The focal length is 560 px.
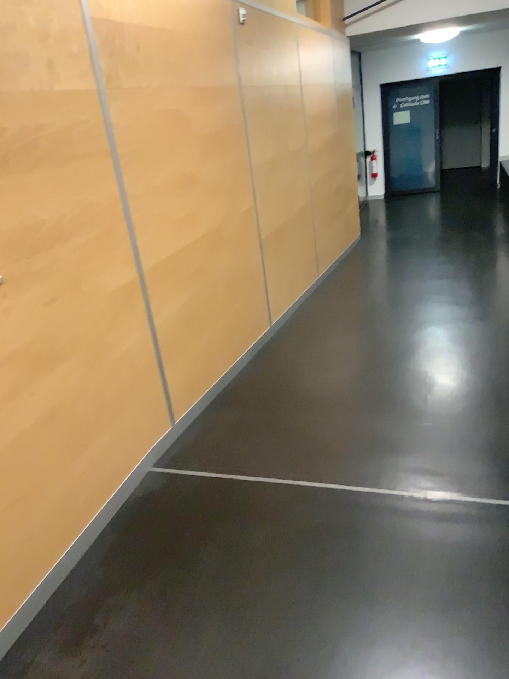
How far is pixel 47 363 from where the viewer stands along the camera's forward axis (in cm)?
188

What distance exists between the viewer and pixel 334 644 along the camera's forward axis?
1565 millimetres

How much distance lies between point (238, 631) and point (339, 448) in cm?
101

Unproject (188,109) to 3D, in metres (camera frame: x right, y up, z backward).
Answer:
(-0.33, 1.14, -2.88)

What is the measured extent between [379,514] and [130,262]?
1401mm

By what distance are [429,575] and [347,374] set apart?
1629mm

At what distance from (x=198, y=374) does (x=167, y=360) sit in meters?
0.37

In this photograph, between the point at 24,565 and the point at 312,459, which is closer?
the point at 24,565

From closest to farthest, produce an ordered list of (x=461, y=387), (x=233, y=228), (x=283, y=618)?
(x=283, y=618) → (x=461, y=387) → (x=233, y=228)

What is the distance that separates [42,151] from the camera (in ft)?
6.07

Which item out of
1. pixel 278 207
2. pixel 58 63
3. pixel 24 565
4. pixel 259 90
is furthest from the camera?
pixel 278 207

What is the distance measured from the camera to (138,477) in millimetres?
2404

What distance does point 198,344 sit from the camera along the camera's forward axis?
9.92ft

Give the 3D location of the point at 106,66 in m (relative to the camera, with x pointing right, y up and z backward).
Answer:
(-0.57, 1.03, -2.18)

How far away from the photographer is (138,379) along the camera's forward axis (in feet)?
7.98

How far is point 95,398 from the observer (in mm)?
2137

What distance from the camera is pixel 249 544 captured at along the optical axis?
1983 millimetres

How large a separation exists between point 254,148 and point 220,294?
3.98 feet

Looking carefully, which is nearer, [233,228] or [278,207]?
[233,228]

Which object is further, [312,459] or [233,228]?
[233,228]

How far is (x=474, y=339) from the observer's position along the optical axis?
3.63m

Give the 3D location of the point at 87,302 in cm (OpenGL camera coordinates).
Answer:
(-62, 11, -209)

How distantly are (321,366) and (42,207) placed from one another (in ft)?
6.69
